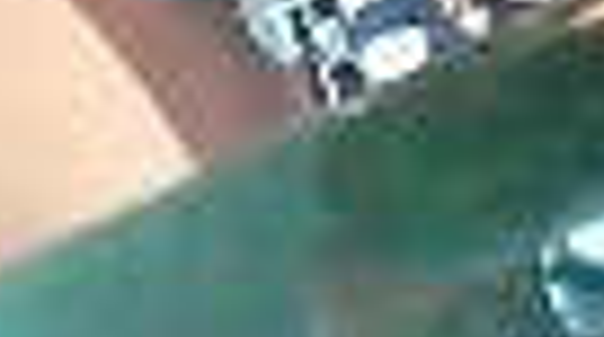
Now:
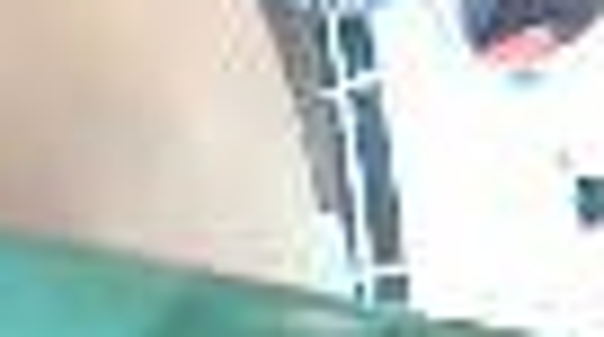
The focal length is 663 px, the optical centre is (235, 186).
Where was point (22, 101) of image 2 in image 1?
out of view
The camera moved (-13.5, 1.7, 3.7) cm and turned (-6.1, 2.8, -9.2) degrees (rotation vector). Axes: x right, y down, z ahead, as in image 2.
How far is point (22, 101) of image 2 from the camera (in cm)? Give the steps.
In image 1: out of view, so can't triangulate
Depth ≈ 35.7 cm
